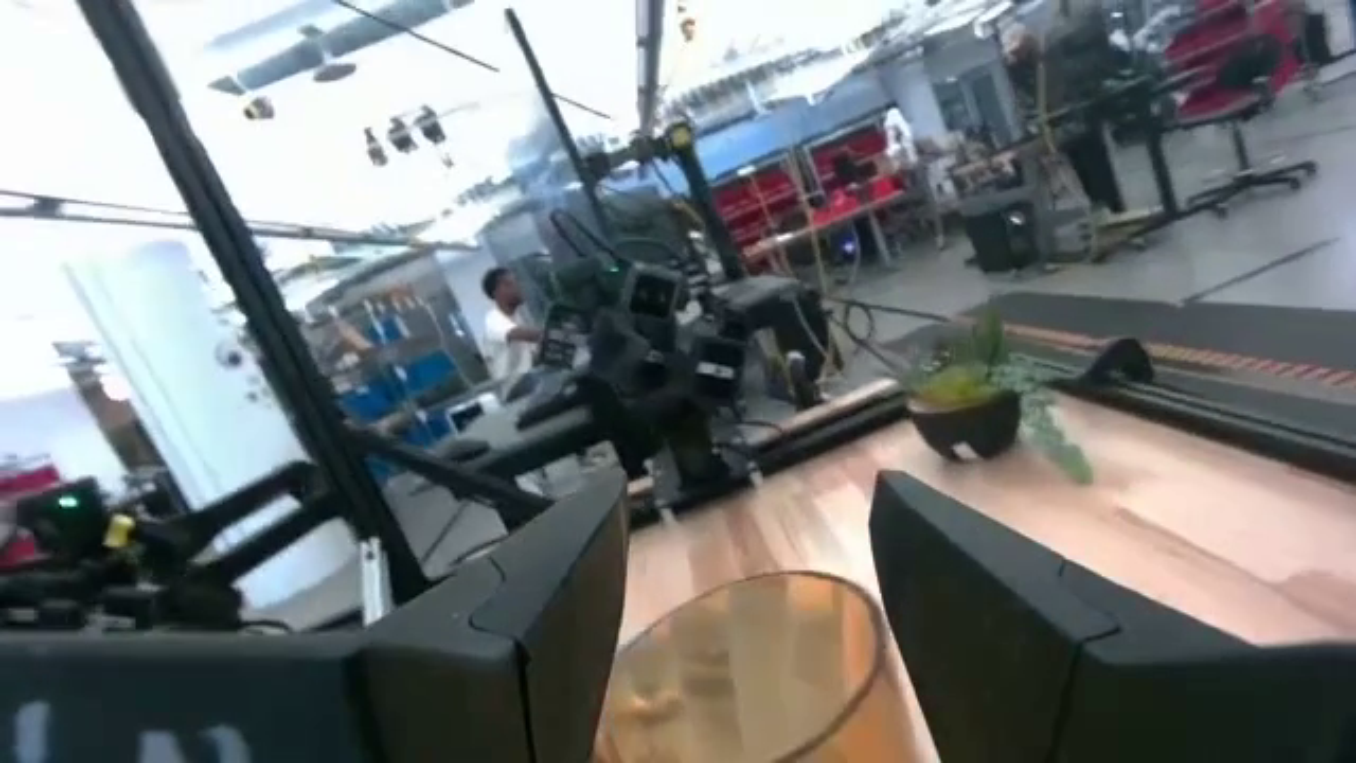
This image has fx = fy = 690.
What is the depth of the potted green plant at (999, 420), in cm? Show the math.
Physical size ≈ 10.3 cm
Endpoints: (947, 456), (1047, 389)
Size in the image = √((1047 - 947)² + (456 - 389)²) = 120 px
Depth = focal length × physical size / size in the image = 690 × 10.3 / 120 = 59.2 cm
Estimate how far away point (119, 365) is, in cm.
352.2
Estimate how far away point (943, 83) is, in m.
4.717
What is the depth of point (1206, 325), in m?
2.896
